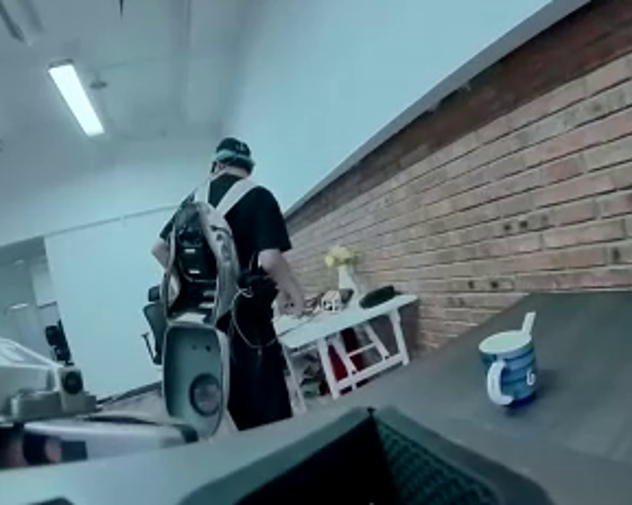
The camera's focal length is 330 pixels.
The 3D distance between the point at column 602, row 296 and the point at column 237, row 97 comes to 3481 millimetres.
Measured in 3D, the distance from the point at column 510, row 392 to the point at column 401, row 125 is 1042 millimetres.
Measured from the camera, the point at column 145, row 97 is 3463 millimetres away.
Looking at the point at column 602, row 296 and the point at column 366, row 219, the camera sits closer to the point at column 602, row 296.
The distance from the camera to the point at column 615, row 280 is 619 millimetres.
Checking the point at column 237, row 97 against the point at column 401, row 125, the farther from the camera turns out to be the point at column 237, row 97.
The camera sees the point at column 510, row 392 at a depth of 383 millimetres.
